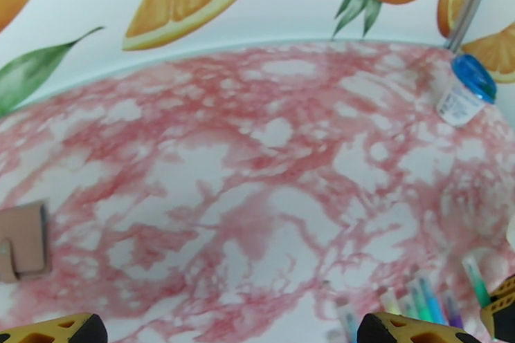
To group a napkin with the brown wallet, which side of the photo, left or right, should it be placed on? Left.
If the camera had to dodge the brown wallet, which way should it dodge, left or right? Right.
